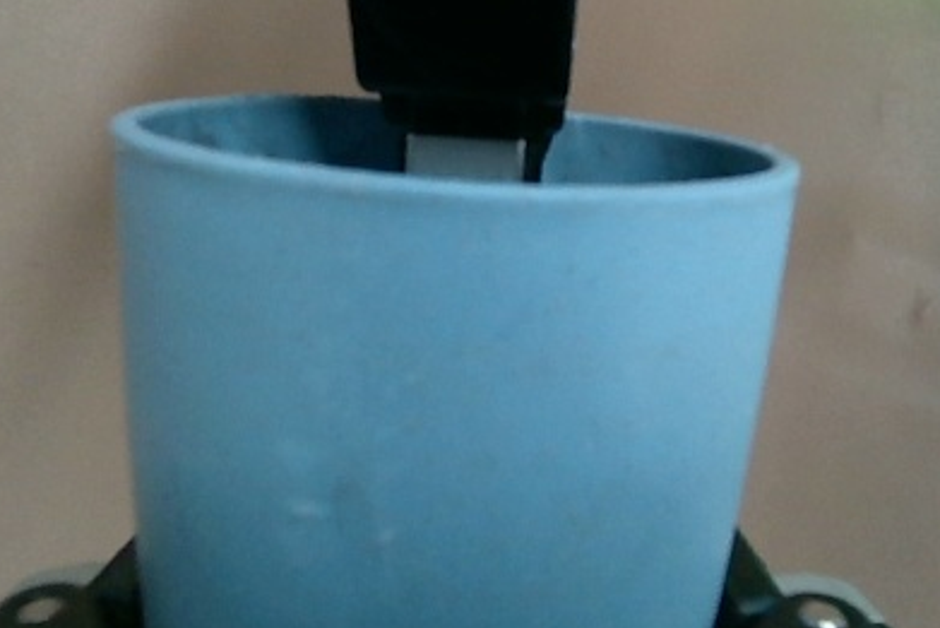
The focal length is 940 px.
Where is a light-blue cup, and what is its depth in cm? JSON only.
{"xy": [443, 415], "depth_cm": 8.6}
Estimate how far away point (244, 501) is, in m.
0.092
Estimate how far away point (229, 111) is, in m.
0.132
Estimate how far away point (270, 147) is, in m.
0.140
